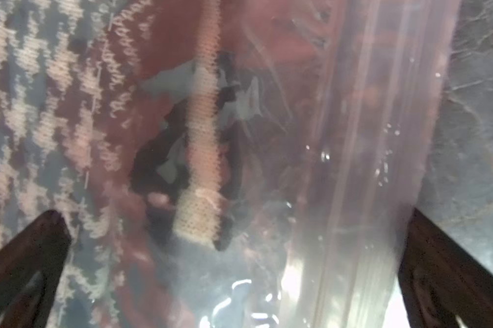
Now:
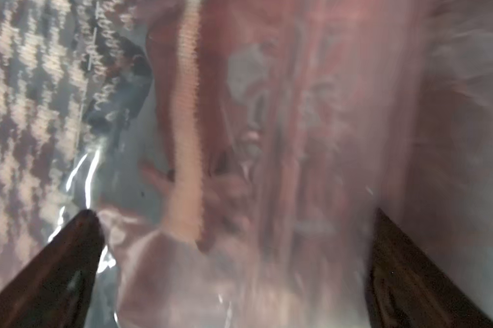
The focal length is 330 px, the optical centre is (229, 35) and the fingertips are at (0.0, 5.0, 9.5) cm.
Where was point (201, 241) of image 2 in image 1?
[218, 240]
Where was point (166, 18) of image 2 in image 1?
[187, 29]
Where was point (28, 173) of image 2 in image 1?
[31, 181]
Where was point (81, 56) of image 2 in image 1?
[96, 64]
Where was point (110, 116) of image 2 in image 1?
[125, 124]
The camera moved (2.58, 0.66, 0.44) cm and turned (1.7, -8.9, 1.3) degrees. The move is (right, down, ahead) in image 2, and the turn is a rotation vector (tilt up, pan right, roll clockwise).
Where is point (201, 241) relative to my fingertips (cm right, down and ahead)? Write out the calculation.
Match in image 1: (218, 240)
Lens distortion: small
With the camera's turn undone = (218, 240) rotated by (-1.7, 8.9, -1.3) degrees = (275, 255)
Parallax in x = 275 − 201 = 74 px
Pixels from centre = 275 − 229 = 46 px
Depth = (focal length × move right − pixels from centre × move ahead) / parallax = (330 × 2.58 − 46 × 0.44) / 74 = (851.4 − 20.24) / 74 = 831.16 / 74 = 11.2 cm
Right of the camera ≈ -0.9 cm
Down from the camera ≈ 6.6 cm
From the fingertips = (right, down, depth) − fingertips = (-0.9, 6.6, 11.2) − (0.0, 5.0, 9.5) = (-0.9, 1.6, 1.7) cm
Between the fingers? no
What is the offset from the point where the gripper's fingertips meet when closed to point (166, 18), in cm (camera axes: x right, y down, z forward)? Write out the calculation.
Match in image 1: (187, 29)
Lens distortion: small
With the camera's turn undone = (187, 29) rotated by (-1.7, 8.9, -1.3) degrees = (238, 39)
Parallax in x = 238 − 166 = 72 px
Pixels from centre = 238 − 229 = 9 px
Depth = (focal length × move right − pixels from centre × move ahead) / parallax = (330 × 2.58 − 9 × 0.44) / 72 = (851.4 − 3.96) / 72 = 847.44 / 72 = 11.8 cm
Right of the camera = (x − centre x) × depth / focal length = (166 − 229) × 11.8 / 330 = -2.3 cm
Down from the camera = (y − centre y) × depth / focal length = (18 − 35) × 11.8 / 330 = -0.6 cm
From the fingertips = (right, down, depth) − fingertips = (-2.3, -0.6, 11.8) − (0.0, 5.0, 9.5) = (-2.3, -5.6, 2.3) cm
Between the fingers? no
